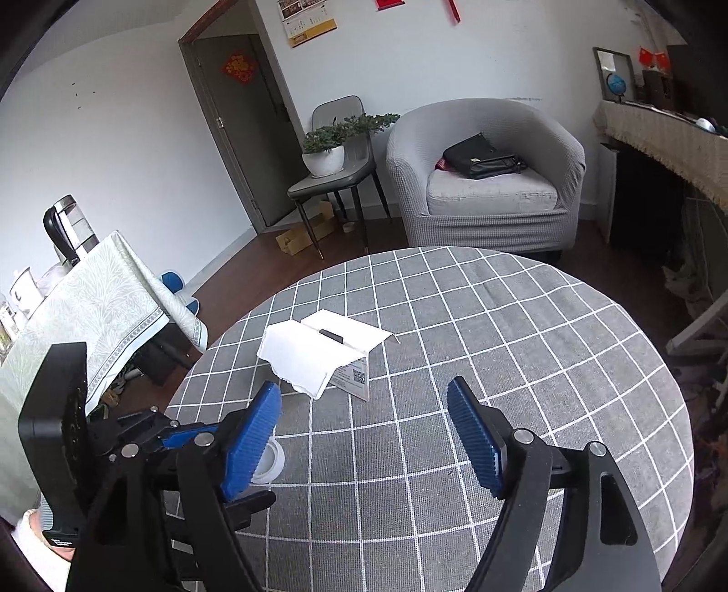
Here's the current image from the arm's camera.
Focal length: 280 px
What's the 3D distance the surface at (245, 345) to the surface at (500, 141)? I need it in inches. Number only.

51.2

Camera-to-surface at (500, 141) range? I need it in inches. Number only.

39.2

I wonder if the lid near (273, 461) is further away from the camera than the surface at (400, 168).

No.

